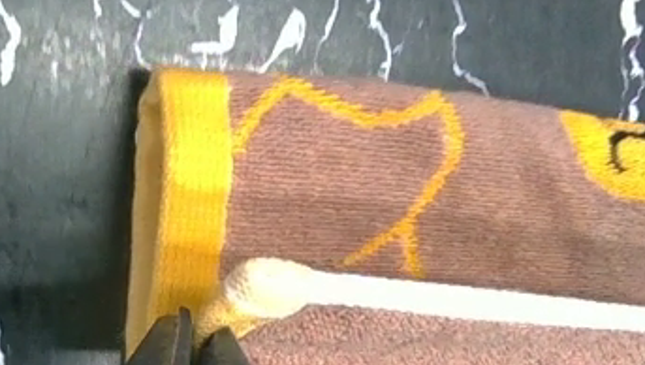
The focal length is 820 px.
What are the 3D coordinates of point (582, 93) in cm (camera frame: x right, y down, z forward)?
(6.8, -2.3, 23.0)

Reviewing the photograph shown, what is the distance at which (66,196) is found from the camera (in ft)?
0.551

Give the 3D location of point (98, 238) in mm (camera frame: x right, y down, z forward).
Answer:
(-49, 12, 172)

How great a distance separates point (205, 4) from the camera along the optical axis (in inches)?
7.03

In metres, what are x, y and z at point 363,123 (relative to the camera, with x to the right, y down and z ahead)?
(0.008, -0.013, 0.181)

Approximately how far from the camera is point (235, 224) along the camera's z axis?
0.529 ft

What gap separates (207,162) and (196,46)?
37mm

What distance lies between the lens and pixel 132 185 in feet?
0.574

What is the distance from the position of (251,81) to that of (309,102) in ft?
0.043

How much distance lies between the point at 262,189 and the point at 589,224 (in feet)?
0.283

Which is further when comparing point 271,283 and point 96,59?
point 96,59

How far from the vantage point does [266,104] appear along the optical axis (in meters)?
0.172

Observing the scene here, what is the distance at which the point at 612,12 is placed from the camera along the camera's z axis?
0.232 meters

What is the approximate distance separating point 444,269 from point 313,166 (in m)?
0.041

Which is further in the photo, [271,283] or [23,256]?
[23,256]

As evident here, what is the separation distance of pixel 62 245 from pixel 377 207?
6.8 centimetres

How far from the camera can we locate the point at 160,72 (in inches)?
6.63

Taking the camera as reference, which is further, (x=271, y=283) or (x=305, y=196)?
(x=305, y=196)

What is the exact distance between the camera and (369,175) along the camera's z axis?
0.587ft

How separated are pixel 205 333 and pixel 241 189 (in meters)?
0.035

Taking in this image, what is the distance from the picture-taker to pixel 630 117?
24.0 centimetres
